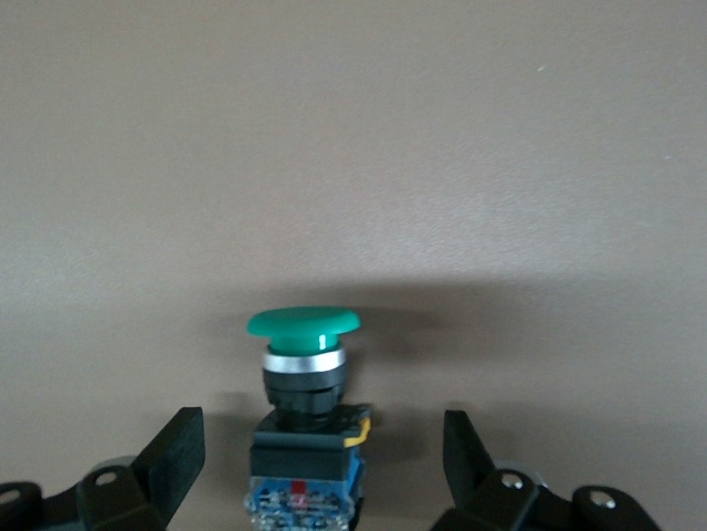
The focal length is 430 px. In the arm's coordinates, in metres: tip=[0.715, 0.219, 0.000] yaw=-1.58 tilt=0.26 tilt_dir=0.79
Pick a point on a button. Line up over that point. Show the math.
Button: pixel (306, 381)
Where the gripper would land: (328, 423)
Error right in the picture ≈ -0.001 m
Error up in the picture ≈ 0.021 m
Picture right, in the arm's axes = (cos(yaw), sin(yaw)) = (cos(-1.58), sin(-1.58)) = (-0.009, -1.000)
Picture up, in the arm's axes = (-sin(yaw), cos(yaw)) = (1.000, -0.009)
Move = error right · picture right + error up · picture up = -0.001 · (-0.009, -1.000) + 0.021 · (1.000, -0.009) = (0.021, 0.001) m
Goal = tip + move = (0.715, 0.219) + (0.021, 0.001) = (0.736, 0.220) m
Distance to move = √(0.021² + 0.001²) = 0.021 m
Already lined up (within 0.02 m)? 0.021 ≥ 0.02, so no
